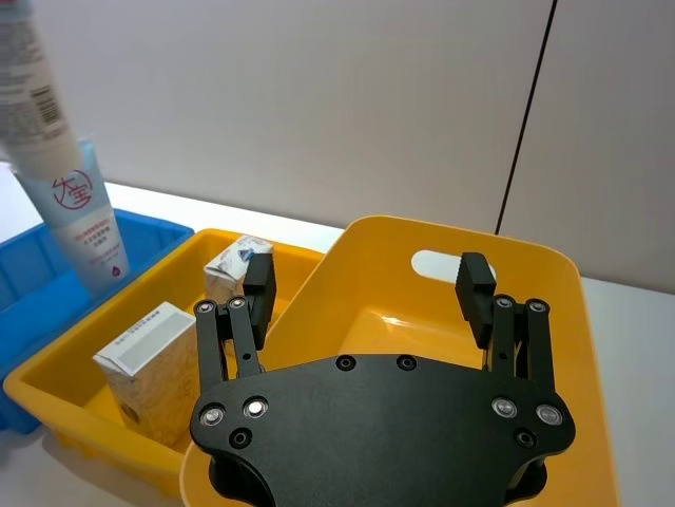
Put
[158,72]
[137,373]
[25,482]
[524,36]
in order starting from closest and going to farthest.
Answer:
1. [137,373]
2. [25,482]
3. [524,36]
4. [158,72]

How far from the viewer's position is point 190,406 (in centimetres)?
32.7

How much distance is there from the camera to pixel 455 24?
0.396 m

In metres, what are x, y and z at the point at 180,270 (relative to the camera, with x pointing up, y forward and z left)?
(-0.019, 0.434, 0.166)

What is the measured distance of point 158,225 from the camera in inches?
19.03

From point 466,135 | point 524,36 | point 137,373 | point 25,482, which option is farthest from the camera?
point 466,135

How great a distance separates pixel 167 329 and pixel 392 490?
0.780ft

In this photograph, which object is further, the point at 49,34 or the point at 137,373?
the point at 49,34

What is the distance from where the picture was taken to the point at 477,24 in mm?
390

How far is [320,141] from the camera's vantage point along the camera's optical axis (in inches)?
20.31

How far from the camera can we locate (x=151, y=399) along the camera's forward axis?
28.5 cm

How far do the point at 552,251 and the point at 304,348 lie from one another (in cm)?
21.1

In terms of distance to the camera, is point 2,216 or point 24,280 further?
point 2,216

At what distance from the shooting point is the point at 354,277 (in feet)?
1.373

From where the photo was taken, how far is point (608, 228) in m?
0.436

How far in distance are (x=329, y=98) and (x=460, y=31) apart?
15.8cm

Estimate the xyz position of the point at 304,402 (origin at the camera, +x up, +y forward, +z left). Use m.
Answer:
(-0.041, 0.114, 0.010)

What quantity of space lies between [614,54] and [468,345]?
29.5 cm

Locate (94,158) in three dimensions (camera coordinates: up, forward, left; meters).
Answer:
(0.087, 0.383, 0.229)

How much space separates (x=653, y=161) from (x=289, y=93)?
389 mm

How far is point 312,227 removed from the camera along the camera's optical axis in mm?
584

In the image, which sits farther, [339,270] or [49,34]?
[49,34]

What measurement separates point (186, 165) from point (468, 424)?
610 millimetres
